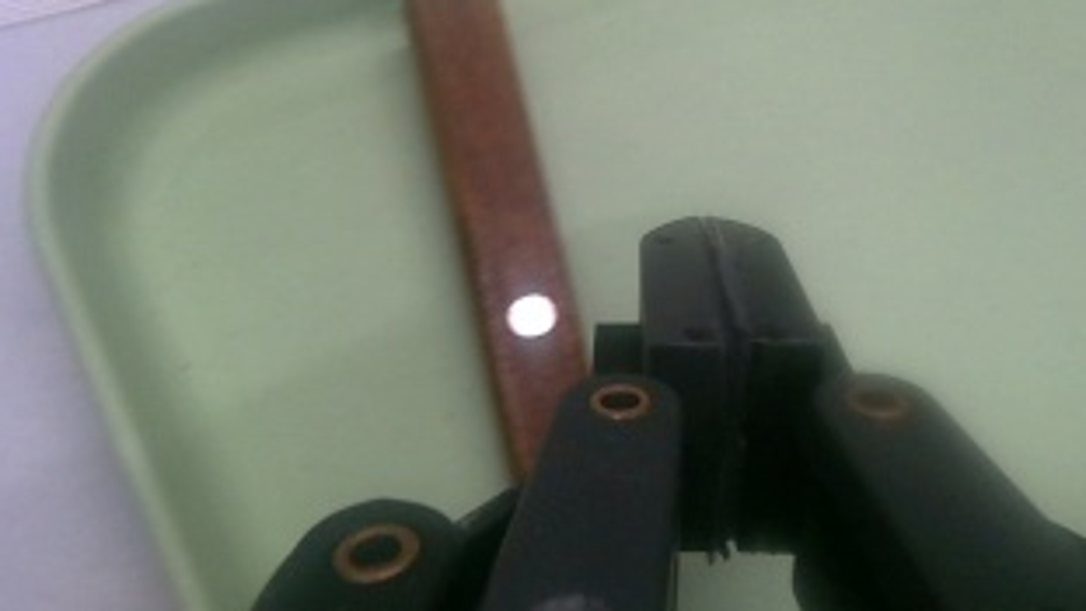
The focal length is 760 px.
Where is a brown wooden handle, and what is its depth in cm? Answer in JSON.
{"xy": [459, 29], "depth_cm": 13.0}
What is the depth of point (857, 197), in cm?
13.8
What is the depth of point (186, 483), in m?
0.094
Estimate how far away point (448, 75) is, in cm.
12.6
